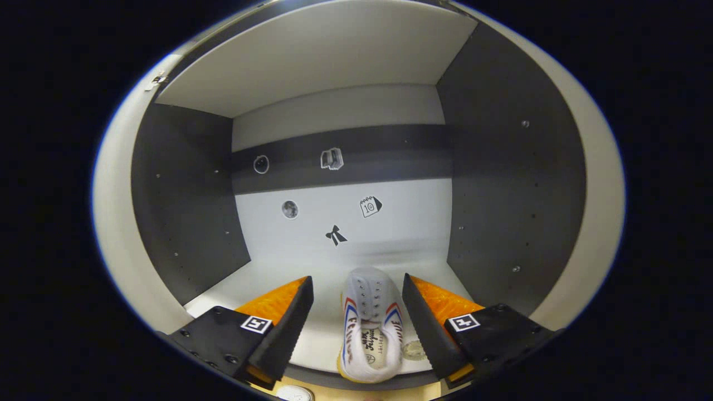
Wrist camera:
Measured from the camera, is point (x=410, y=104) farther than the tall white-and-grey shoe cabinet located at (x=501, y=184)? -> yes
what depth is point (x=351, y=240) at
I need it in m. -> 0.371 m
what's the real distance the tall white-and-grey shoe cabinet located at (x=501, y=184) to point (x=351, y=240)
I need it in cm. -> 30.2 cm
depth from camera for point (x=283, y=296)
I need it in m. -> 0.106 m
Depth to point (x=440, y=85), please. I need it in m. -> 0.245 m
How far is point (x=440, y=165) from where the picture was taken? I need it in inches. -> 12.4 in
